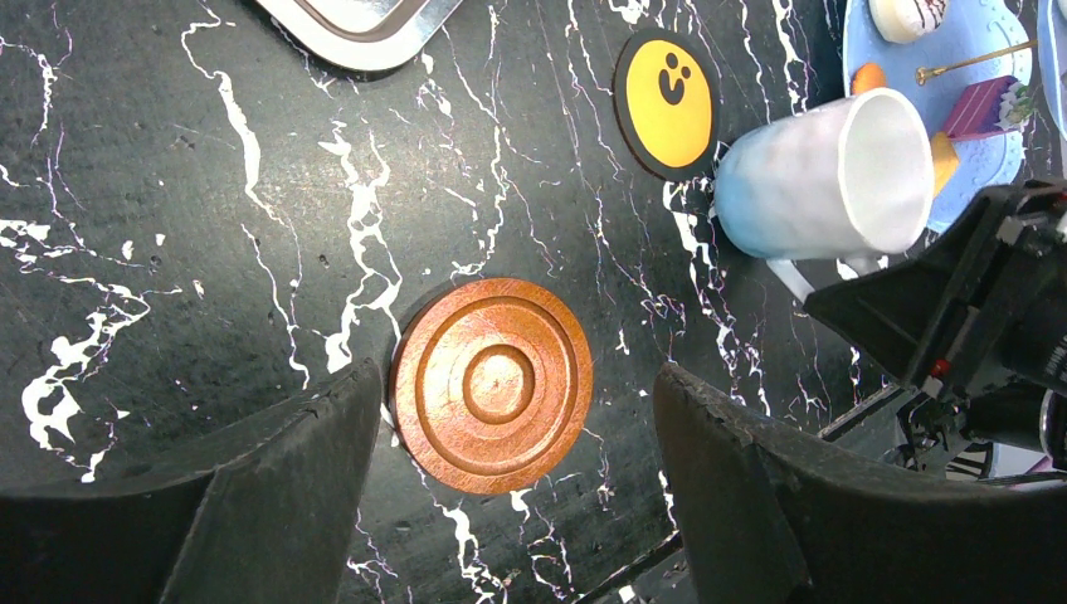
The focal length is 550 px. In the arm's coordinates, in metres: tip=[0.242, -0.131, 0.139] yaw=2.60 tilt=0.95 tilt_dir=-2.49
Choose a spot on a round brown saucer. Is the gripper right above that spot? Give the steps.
Round brown saucer: pixel (495, 359)
Spot straight below the gripper: (401, 340)
Gap right in the picture ≈ 0.048 m
Gap up in the picture ≈ -0.011 m
Picture right, in the arm's axes = (cos(yaw), sin(yaw)) = (cos(2.60), sin(2.60)) = (-0.857, 0.516)
Picture up, in the arm's axes = (-sin(yaw), cos(yaw)) = (-0.516, -0.857)
Move = gap right * picture right + gap up * picture up = 0.048 * (-0.857, 0.516) + (-0.011) * (-0.516, -0.857) = (-0.035, 0.034) m
Goal = tip + move = (0.242, -0.131) + (-0.035, 0.034) = (0.207, -0.097) m
Distance to move = sqrt((-0.035)^2 + 0.034^2) = 0.049 m
Lined up (within 0.02 m)? 0.049 >= 0.02, so no
